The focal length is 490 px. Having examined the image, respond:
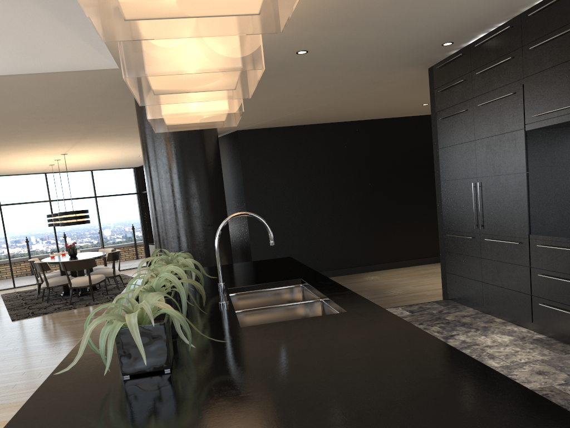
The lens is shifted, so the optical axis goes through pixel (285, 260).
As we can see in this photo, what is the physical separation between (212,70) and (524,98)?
2.92 meters

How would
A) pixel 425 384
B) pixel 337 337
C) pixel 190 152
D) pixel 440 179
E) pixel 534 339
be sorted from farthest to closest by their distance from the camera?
pixel 440 179 → pixel 190 152 → pixel 534 339 → pixel 337 337 → pixel 425 384

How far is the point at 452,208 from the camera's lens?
510 cm

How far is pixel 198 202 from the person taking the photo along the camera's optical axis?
4684mm

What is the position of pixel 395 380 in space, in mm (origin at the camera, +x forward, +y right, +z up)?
(1196, 269, -291)

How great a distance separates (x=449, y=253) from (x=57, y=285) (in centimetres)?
727

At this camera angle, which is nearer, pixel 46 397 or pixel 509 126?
pixel 46 397

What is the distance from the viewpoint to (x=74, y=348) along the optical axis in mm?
1811

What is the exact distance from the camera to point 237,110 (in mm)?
2818

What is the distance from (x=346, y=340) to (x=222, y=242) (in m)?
3.51

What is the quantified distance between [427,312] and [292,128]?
15.5ft

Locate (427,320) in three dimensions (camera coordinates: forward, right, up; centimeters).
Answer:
(474, 137, -57)

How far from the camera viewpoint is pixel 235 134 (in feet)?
27.7

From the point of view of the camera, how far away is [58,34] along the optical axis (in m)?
3.99

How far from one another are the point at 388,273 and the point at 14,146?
21.2 ft

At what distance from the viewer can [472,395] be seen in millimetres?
1070

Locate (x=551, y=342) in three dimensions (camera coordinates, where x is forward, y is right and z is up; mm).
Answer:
(3776, 2047, -624)

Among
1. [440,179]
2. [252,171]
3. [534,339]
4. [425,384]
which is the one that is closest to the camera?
[425,384]

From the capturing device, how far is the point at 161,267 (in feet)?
7.52

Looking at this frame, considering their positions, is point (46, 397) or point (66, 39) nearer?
point (46, 397)

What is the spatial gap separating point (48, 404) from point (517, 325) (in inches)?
158

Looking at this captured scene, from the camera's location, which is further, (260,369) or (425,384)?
(260,369)

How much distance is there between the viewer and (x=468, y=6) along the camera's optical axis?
351 centimetres
